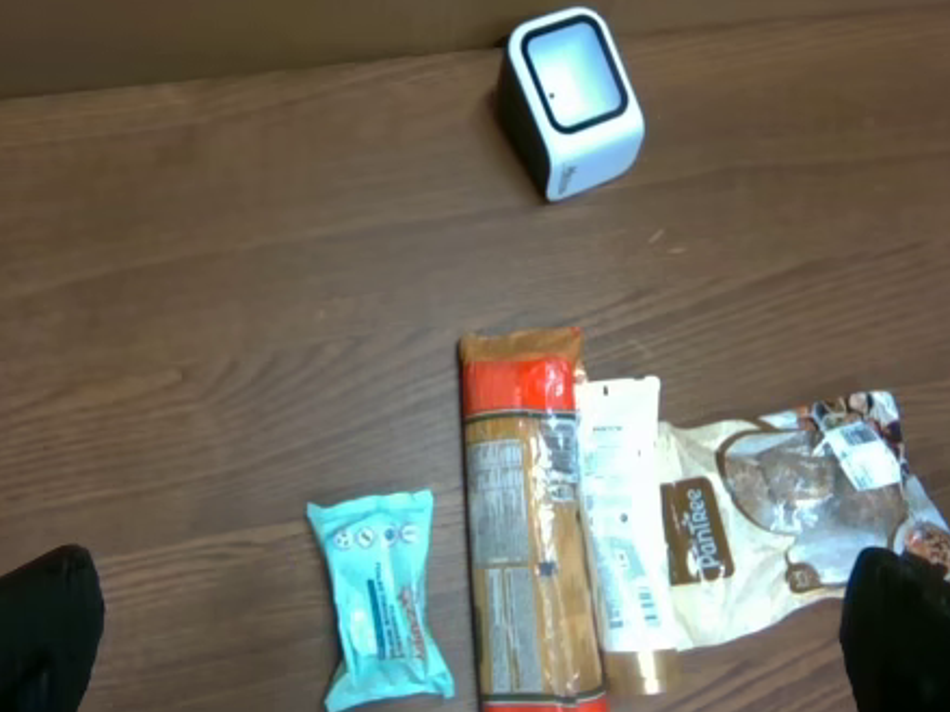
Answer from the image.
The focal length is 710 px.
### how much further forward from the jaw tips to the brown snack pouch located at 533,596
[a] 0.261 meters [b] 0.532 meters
a

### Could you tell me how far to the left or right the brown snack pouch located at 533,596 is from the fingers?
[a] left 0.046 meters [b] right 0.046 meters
b

